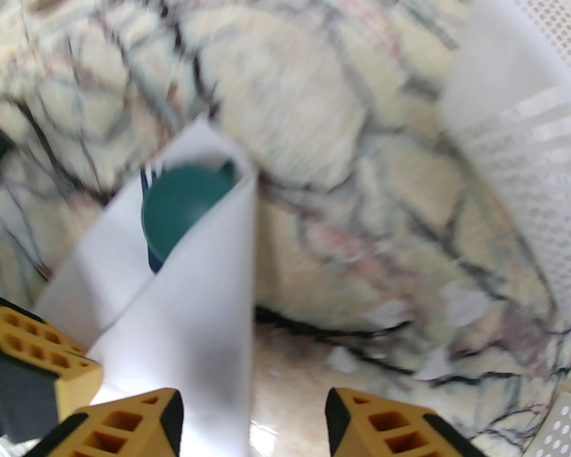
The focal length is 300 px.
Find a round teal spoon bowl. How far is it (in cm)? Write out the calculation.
Location: (183, 194)
Opposite edges: (145, 236), (207, 169)
Size in pixels = √((207 − 145)² + (236 − 169)²) = 91 px
Actual size ≈ 3.8 cm
Depth = focal length × actual size / size in pixels = 300 × 3.8 / 91 = 12.5 cm
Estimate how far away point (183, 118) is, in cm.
13.7
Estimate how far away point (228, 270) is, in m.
0.123
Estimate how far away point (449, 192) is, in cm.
13.1
